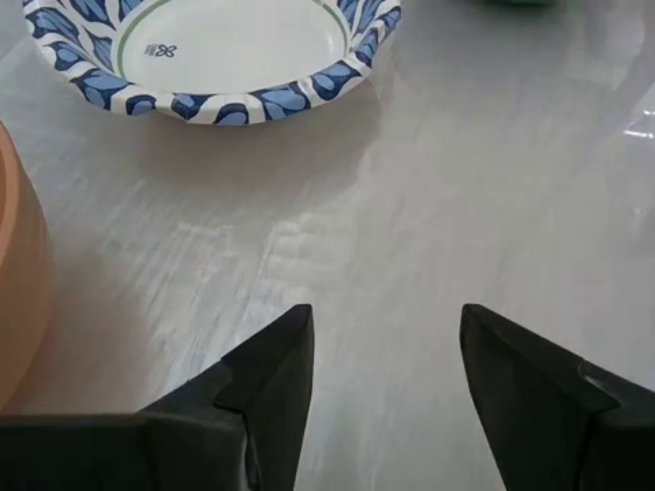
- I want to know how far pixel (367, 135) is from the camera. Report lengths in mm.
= 255
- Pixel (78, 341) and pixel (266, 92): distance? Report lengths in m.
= 0.135
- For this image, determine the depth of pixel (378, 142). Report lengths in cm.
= 25.3
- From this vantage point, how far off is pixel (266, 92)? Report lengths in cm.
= 20.4
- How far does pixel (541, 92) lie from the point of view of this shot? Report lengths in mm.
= 279
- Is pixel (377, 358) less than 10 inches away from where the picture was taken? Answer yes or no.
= yes
